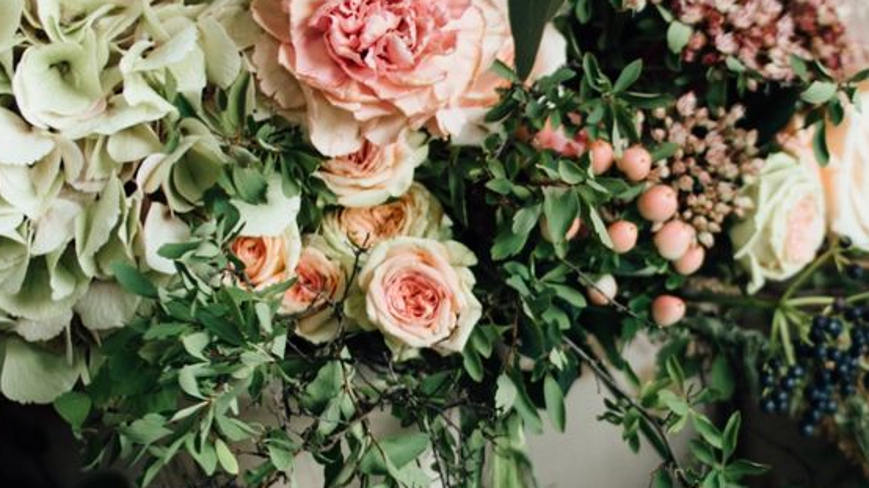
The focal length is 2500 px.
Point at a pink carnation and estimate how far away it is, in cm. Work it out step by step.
Location: (381, 40)
Edge pixels: (259, 30), (515, 50)
Apparent size = sqrt((515 - 259)**2 + (50 - 30)**2) = 257 px
Real size ~ 7.7 cm
Depth = focal length * real size / apparent size = 2500 * 7.7 / 257 = 74.9 cm
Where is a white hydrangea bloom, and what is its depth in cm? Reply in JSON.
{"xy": [13, 115], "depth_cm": 74.6}
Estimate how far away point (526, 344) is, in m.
0.809
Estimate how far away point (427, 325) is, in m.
0.764
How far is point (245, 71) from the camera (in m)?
0.769
